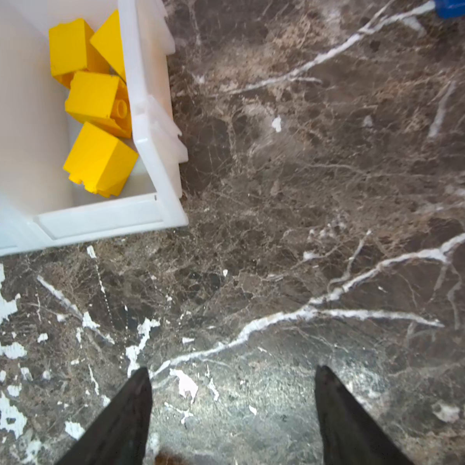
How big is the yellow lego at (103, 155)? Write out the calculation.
Actual span ≈ 4.3 cm
Endpoints: (86, 189), (113, 136)
Apparent span = √((113 - 86)² + (189 - 136)²) = 59 px
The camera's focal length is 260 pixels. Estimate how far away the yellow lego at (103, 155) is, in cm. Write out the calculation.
Depth = focal length × actual span / apparent span = 260 × 4.3 / 59 = 18.9 cm
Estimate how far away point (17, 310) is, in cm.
24.1
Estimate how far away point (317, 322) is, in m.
0.197
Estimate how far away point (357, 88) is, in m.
0.201
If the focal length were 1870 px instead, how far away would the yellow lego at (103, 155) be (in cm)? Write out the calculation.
Depth = focal length × actual span / apparent span = 1870 × 4.3 / 59 = 136.3 cm
